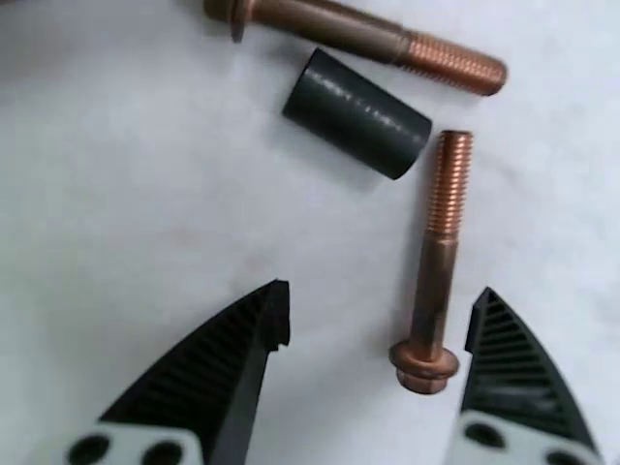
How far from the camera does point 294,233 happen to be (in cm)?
13.1

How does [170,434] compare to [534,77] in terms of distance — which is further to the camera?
[534,77]

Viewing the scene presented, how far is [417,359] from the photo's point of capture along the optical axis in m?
0.132

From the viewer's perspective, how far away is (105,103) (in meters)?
0.119

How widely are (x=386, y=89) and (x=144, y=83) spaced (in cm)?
6.6

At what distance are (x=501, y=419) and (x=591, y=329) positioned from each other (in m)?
0.089

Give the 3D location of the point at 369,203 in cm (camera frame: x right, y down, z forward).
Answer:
(1.8, -0.8, 13.0)

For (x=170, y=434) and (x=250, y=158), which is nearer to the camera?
(x=170, y=434)

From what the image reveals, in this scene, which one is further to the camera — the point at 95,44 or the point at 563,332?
the point at 563,332

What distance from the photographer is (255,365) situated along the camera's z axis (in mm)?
108

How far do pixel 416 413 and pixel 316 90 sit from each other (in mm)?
111

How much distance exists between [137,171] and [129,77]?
0.083 feet

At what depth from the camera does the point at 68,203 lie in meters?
0.126

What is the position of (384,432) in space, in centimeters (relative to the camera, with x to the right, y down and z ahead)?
(2.5, 6.9, 15.1)

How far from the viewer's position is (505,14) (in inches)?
4.61

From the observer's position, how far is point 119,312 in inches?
5.36

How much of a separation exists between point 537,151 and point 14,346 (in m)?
0.170

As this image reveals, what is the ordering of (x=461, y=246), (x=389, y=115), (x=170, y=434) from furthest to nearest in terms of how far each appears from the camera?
(x=461, y=246)
(x=389, y=115)
(x=170, y=434)

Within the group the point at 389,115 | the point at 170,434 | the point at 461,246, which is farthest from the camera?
the point at 461,246

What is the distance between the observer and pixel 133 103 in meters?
0.120

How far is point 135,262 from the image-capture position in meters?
0.132

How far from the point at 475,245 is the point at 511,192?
0.062ft

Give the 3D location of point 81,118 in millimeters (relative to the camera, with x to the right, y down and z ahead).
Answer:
(-63, -31, 120)
